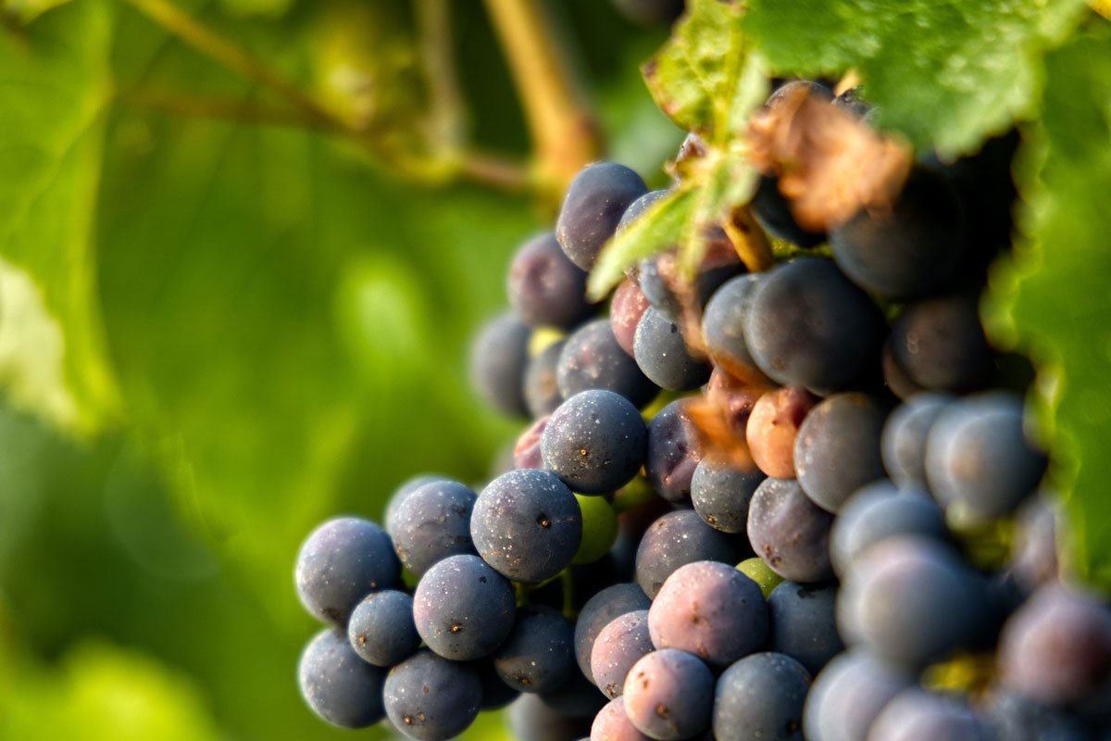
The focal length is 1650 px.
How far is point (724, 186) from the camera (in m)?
0.182
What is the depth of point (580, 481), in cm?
20.9
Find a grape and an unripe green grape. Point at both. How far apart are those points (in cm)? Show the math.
Grape: pixel (909, 601), depth ~ 16.0 cm
Unripe green grape: pixel (595, 529), depth ~ 22.0 cm
Difference in the image plane ~ 2.9 cm
Depth difference = 22.0 - 16.0 = 6.0 cm
Straight-line distance = sqrt(difference in the image plane**2 + depth difference**2) = sqrt(2.9**2 + 6.0**2) = 6.7 cm
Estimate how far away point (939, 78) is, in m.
0.188
